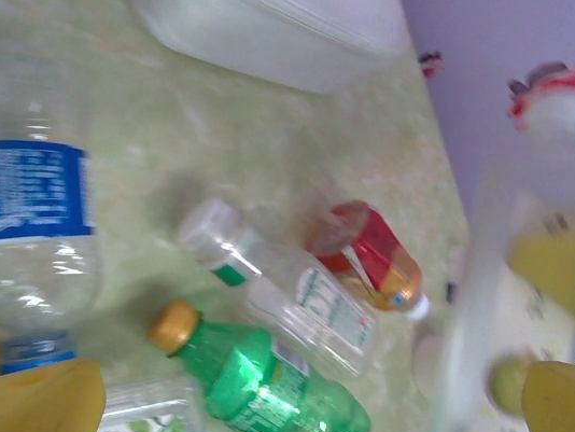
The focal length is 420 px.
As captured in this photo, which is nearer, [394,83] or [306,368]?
[306,368]

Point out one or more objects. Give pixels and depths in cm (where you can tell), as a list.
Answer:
- red-label bottle (377, 253): 34.0 cm
- blue-label bottle (27, 212): 18.2 cm
- green bottle (269, 390): 24.4 cm
- clear bottle (280, 293)

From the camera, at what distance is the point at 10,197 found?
0.18 m

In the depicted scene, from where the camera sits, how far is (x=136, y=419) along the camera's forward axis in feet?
0.62

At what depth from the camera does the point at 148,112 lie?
0.29 metres

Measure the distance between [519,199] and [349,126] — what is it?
28.4 centimetres

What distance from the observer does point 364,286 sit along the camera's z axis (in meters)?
0.35

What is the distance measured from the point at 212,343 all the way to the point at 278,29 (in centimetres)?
21.6

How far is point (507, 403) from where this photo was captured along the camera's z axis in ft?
0.57

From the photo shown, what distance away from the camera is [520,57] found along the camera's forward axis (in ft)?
1.84

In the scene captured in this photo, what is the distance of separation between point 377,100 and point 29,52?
35.5 cm

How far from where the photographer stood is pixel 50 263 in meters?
0.19

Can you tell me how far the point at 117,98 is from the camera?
28.1 centimetres

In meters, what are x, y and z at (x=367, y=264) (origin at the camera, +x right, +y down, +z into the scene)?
(0.065, 0.039, 0.340)

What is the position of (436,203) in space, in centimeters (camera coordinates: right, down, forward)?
(19.4, -1.7, 54.2)

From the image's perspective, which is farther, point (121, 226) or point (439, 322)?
point (439, 322)

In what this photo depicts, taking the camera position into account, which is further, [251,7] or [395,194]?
[395,194]

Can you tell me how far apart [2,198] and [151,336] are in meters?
0.11
